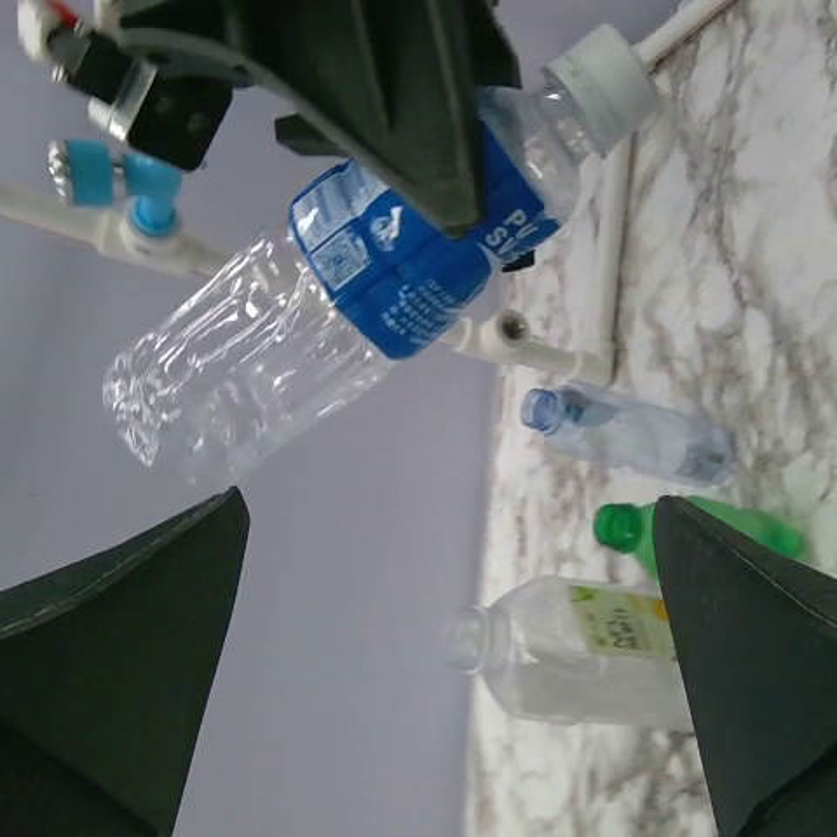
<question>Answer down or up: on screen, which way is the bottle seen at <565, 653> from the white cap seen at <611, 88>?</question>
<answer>Down</answer>
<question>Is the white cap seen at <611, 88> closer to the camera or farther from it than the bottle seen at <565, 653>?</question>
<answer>Closer</answer>
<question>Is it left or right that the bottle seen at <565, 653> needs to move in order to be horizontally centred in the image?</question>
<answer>Left</answer>
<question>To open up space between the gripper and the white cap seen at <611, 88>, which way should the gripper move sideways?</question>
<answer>Left</answer>
